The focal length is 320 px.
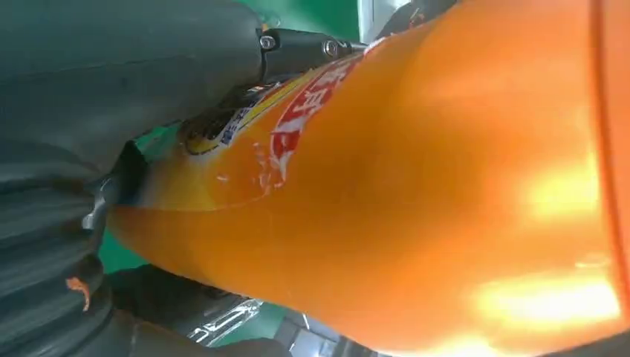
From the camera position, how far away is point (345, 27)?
69.9 centimetres
